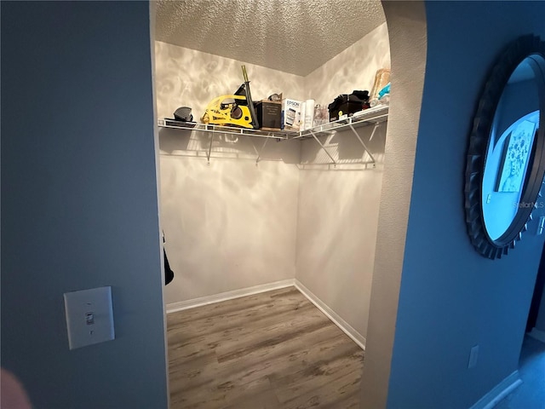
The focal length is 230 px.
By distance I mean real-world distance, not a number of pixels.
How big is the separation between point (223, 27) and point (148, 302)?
6.41 ft

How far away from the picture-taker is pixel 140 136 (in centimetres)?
48

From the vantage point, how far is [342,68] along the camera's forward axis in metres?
2.01

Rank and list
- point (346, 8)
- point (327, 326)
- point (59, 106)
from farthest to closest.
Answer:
point (327, 326) → point (346, 8) → point (59, 106)

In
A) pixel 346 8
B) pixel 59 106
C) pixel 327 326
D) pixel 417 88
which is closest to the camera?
pixel 59 106

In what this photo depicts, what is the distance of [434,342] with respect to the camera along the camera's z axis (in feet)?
3.51

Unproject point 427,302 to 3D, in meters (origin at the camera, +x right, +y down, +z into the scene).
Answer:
(0.68, 0.43, 0.99)

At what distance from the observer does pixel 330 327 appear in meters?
2.11

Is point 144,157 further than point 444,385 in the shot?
No

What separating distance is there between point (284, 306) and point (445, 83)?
224 cm

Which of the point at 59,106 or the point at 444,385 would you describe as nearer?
the point at 59,106

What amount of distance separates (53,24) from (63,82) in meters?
0.09

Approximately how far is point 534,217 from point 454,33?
4.06 feet

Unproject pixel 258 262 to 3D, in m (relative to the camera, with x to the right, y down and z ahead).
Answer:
(-0.16, 0.66, 2.61)

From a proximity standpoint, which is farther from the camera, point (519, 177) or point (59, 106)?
point (519, 177)

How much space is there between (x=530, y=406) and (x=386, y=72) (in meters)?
2.32

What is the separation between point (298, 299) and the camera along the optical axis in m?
2.53

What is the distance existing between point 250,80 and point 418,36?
5.91 feet

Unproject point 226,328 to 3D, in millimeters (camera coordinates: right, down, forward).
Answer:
(-422, 1126, 2055)

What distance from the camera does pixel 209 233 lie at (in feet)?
7.64

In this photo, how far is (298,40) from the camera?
6.03 ft

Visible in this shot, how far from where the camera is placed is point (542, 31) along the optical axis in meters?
1.06

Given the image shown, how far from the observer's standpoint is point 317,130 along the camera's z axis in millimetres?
1964
